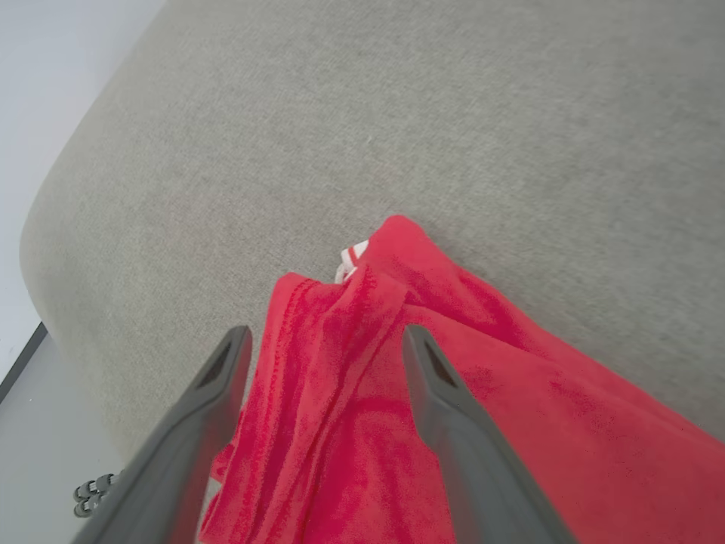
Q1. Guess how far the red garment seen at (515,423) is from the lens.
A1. 13.2 cm

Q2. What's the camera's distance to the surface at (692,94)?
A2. 18.3 cm

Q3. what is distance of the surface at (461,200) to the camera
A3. 19.6 cm

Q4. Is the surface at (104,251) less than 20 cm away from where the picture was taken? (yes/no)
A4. no

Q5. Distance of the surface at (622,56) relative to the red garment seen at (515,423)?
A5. 19.4 cm

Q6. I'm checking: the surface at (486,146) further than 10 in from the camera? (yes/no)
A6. no

